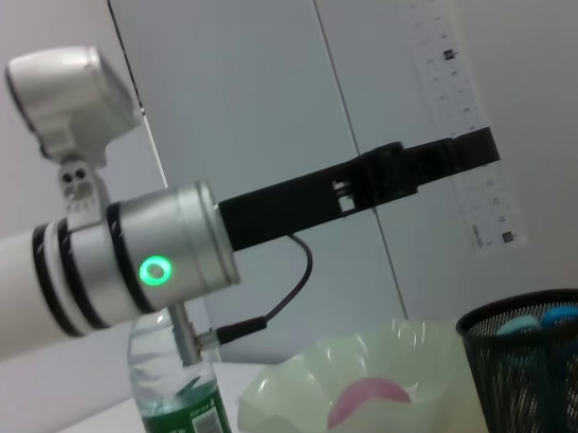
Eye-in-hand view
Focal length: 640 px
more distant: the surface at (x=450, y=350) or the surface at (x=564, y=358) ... The surface at (x=450, y=350)
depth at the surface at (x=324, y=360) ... 60 centimetres
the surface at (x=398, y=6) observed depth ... 54 centimetres
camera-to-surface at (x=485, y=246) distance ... 54 centimetres
